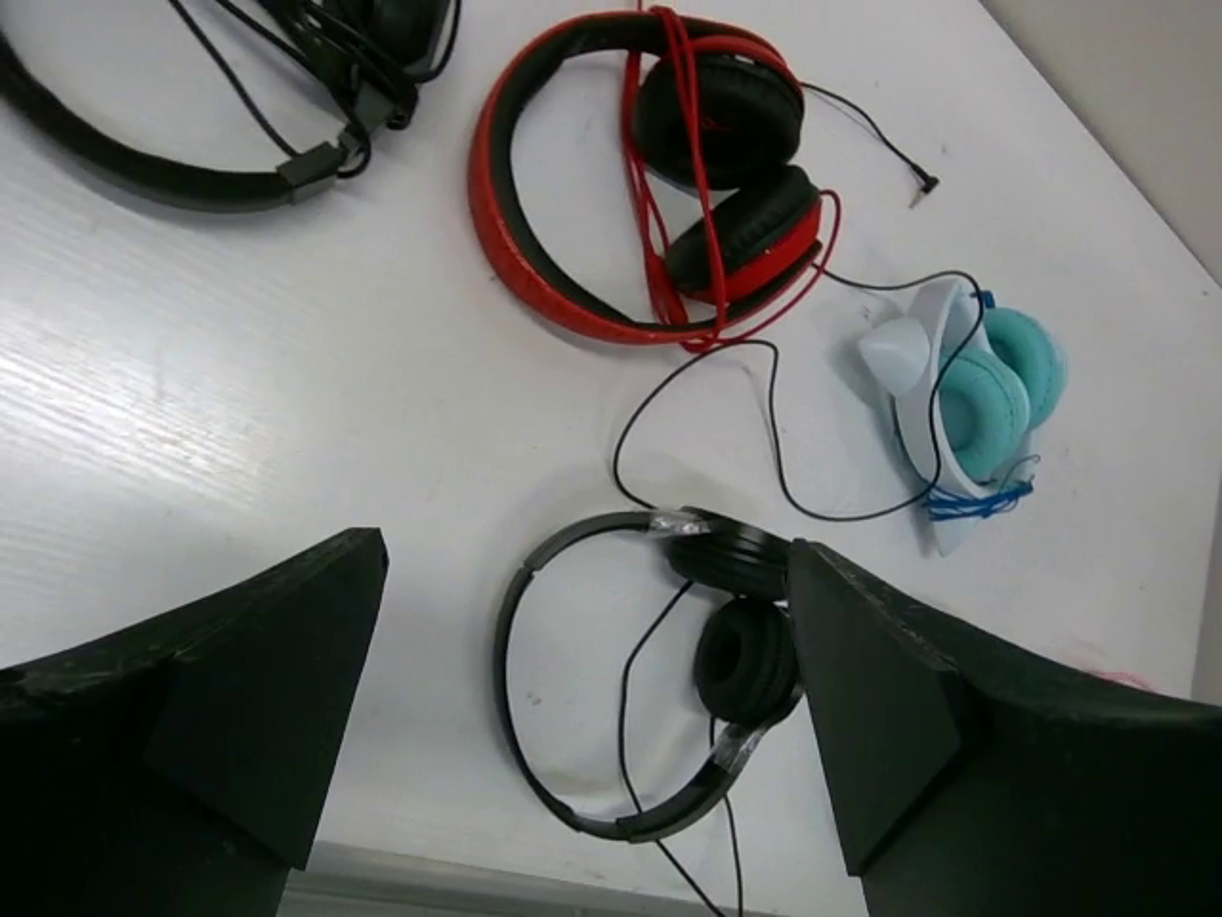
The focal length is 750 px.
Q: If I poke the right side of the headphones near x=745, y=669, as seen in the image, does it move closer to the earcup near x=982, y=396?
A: no
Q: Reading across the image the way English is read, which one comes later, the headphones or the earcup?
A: the earcup
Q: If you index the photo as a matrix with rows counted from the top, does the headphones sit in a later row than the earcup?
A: yes
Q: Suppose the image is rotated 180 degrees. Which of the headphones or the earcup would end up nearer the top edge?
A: the headphones
